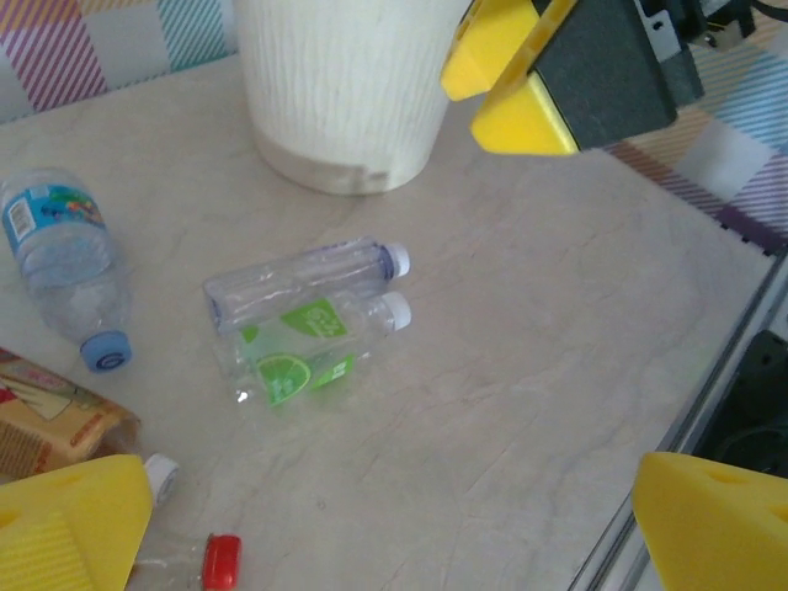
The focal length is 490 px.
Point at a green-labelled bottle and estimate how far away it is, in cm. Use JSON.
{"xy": [302, 352], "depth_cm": 35.4}
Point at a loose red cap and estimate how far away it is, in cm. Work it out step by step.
Pixel: (219, 563)
Edges: (203, 562), (239, 562)
Size in the image = 239 - 203 = 36 px
True size ≈ 2.0 cm
Distance = focal length · true size / size in the image = 490 · 2.0 / 36 = 27.2 cm
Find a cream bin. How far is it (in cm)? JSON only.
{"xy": [346, 86], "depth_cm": 41.7}
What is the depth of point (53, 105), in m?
0.572
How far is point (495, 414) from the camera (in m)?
0.412
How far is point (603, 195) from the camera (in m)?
0.615
